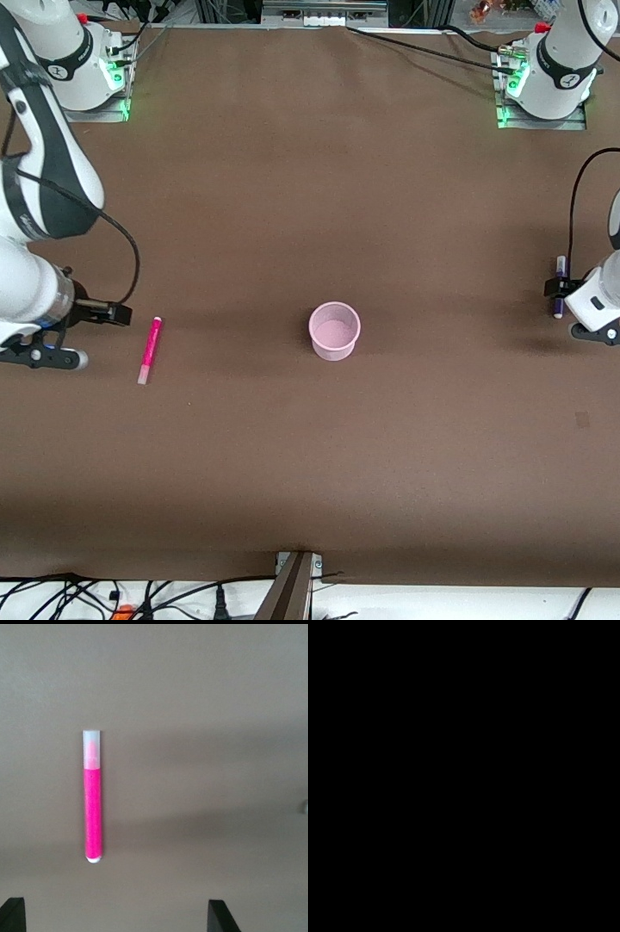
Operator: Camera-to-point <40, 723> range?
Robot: Roughly 29 cm.
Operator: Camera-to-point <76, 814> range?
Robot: Roughly 31 cm.
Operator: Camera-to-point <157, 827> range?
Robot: Roughly 32 cm.
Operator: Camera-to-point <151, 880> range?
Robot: Roughly 33 cm.
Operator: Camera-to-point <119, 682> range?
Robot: Roughly 28 cm.
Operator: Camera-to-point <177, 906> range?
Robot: Roughly 34 cm.
